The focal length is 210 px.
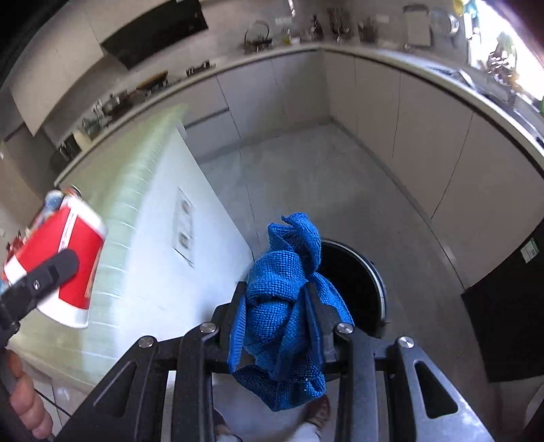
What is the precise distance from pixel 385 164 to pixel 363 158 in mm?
230

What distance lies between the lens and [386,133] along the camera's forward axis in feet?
3.411

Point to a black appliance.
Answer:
(510, 306)

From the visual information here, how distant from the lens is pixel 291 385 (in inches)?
3.64

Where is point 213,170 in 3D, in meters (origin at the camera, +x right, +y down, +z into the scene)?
(-0.541, -0.569, 1.754)

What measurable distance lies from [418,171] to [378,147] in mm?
405

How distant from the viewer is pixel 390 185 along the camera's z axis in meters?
1.217

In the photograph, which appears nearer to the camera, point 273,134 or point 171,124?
point 171,124

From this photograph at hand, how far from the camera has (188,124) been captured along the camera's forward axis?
4.911ft

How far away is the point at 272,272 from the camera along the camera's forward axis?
12.5cm

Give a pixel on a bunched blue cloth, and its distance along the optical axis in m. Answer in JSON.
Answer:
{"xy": [282, 306], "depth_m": 0.114}

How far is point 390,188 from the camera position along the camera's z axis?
120.6cm

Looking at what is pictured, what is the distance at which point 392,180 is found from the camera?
122.0cm

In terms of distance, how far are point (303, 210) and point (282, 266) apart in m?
1.176

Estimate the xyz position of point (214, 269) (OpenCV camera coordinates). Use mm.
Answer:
(-169, 101, 571)

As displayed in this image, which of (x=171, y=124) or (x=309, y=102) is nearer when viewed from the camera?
(x=171, y=124)

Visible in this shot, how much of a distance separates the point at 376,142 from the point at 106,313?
1540 millimetres

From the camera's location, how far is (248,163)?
168.1 centimetres

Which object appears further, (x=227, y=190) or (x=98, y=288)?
(x=227, y=190)

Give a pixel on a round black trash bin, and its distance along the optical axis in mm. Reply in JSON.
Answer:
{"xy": [357, 282], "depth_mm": 340}
